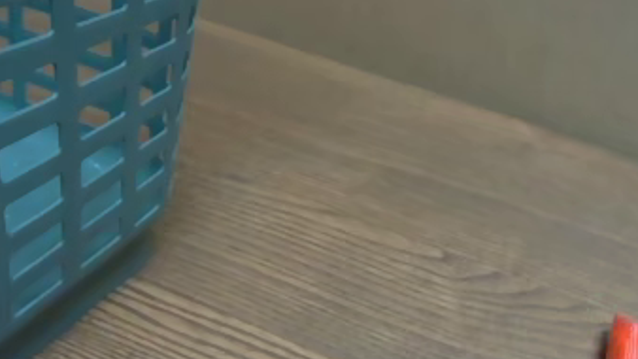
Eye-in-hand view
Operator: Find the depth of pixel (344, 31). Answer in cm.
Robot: Approx. 67.0 cm
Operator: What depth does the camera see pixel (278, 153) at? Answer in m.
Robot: Approx. 0.485 m
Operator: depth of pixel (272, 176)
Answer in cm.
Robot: Approx. 45.5 cm
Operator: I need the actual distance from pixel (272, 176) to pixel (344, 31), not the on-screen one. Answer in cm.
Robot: Approx. 27.3 cm
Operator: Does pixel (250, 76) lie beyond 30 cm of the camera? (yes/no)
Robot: Yes
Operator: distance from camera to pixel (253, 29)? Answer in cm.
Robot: Approx. 72.1 cm
